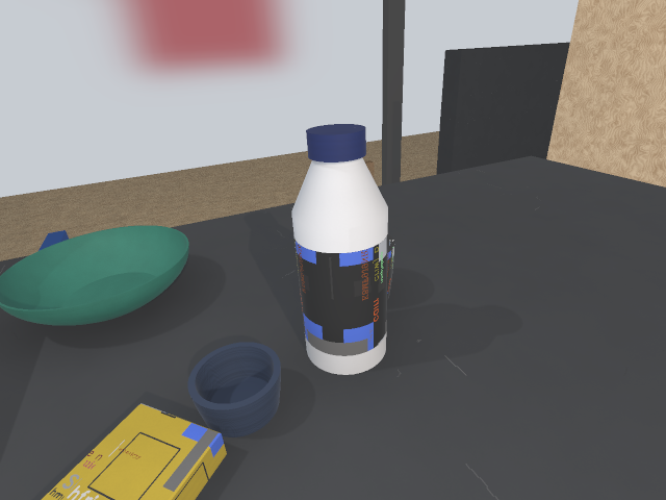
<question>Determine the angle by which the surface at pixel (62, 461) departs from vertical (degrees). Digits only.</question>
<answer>90</answer>
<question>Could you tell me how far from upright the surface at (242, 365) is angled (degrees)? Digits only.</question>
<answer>9</answer>
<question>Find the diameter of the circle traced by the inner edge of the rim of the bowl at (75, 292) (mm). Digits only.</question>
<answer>134</answer>
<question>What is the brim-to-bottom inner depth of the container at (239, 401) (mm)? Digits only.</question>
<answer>21</answer>
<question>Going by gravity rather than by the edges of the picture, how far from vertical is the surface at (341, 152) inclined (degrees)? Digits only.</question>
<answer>0</answer>
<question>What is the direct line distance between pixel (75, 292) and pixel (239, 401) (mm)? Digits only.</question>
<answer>228</answer>
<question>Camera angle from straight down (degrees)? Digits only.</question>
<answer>63</answer>
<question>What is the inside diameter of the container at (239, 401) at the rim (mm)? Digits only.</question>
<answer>41</answer>
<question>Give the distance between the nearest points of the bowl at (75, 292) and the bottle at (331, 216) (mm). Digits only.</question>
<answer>112</answer>
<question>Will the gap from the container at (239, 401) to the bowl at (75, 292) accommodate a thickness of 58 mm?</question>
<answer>yes</answer>
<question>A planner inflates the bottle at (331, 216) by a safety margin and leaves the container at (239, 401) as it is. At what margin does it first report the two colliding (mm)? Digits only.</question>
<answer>25</answer>
